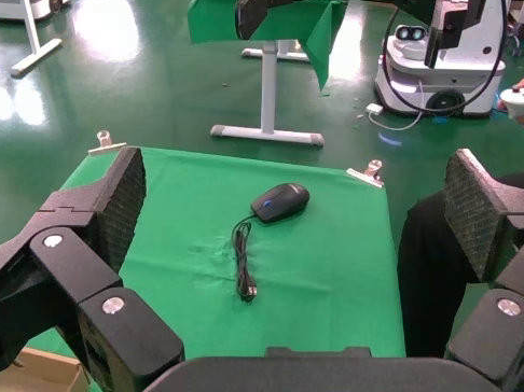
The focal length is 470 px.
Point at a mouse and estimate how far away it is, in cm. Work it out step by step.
Position in the image: (283, 203)
Endpoints: (256, 215), (306, 190)
Size in pixels = √((306 - 256)² + (215 - 190)²) = 56 px
Real size ≈ 10.6 cm
Distance = focal length × real size / size in pixels = 470 × 10.6 / 56 = 89.0 cm
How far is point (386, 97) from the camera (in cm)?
282.1
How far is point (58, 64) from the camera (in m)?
3.074
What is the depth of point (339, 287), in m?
0.723
